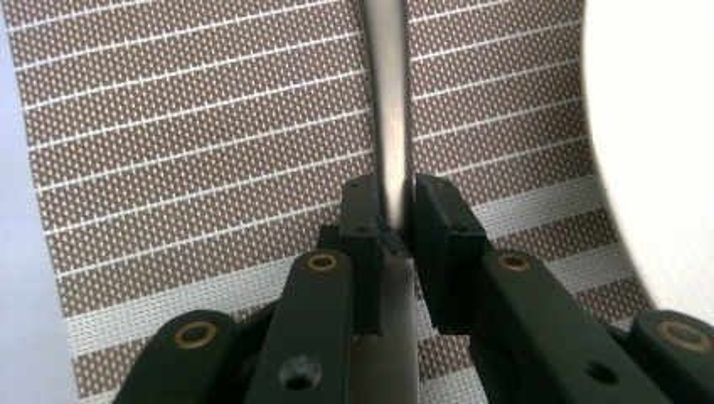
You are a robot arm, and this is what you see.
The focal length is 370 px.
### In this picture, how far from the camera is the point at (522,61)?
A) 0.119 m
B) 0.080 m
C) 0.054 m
A) 0.119 m

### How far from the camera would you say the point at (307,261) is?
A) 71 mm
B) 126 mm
A) 71 mm

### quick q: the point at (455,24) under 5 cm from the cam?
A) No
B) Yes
A) No

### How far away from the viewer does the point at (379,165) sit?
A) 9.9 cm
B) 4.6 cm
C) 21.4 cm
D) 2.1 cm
A) 9.9 cm

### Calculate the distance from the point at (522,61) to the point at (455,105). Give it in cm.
2.8 cm

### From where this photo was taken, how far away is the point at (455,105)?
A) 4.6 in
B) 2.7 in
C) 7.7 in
A) 4.6 in

